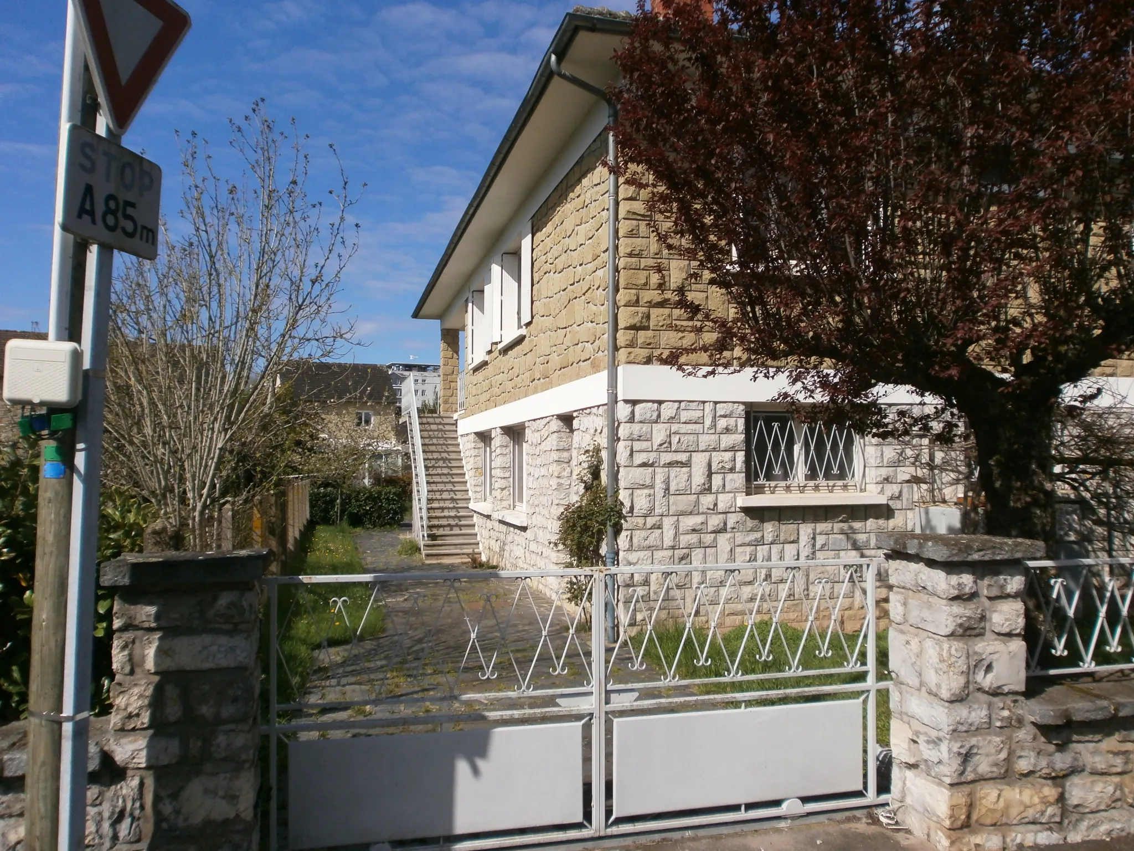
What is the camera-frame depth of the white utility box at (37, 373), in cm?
261.3
